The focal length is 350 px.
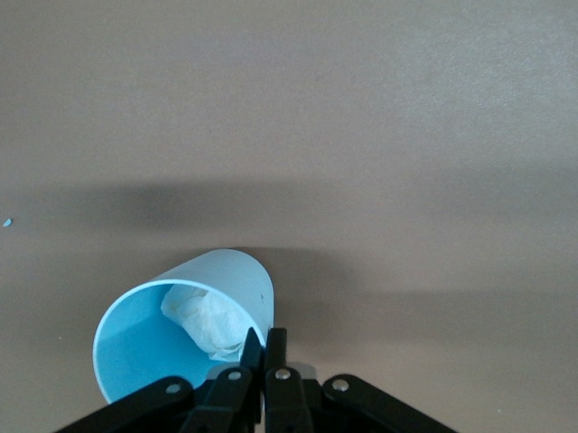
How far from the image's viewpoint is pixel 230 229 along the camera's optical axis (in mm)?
213

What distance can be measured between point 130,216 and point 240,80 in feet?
0.354

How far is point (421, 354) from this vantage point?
21.7 centimetres

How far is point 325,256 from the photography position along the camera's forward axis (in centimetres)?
21.0

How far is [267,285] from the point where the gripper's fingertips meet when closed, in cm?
4.1

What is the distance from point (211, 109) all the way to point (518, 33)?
16.5 centimetres

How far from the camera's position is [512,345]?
0.686ft

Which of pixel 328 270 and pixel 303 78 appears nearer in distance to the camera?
pixel 303 78

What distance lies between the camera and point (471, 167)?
190 mm

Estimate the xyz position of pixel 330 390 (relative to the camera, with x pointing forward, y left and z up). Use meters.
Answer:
(0.107, -0.012, -0.053)

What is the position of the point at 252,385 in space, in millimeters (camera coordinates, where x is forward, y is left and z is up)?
(116, 13, -56)

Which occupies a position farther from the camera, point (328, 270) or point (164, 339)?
point (328, 270)

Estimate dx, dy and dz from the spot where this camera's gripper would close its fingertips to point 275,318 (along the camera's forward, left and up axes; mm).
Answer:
(58, -1, -4)

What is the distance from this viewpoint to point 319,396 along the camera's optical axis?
111 mm

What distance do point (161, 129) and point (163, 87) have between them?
2.3 centimetres

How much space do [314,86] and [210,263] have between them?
0.359 ft

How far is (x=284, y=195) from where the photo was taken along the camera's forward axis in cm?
20.5

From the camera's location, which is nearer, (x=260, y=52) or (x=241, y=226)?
(x=260, y=52)

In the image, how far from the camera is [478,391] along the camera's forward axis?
218mm

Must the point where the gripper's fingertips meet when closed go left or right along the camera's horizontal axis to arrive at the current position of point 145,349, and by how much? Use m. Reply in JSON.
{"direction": "left", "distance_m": 0.061}

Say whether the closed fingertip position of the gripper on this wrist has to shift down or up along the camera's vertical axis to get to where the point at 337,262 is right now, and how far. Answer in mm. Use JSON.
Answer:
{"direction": "up", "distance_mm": 33}

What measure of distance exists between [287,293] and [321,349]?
0.044 meters

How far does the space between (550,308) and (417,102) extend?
0.143m

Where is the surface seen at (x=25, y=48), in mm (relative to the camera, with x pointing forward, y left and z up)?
(202, 155, 99)

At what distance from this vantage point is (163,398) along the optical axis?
10.4cm
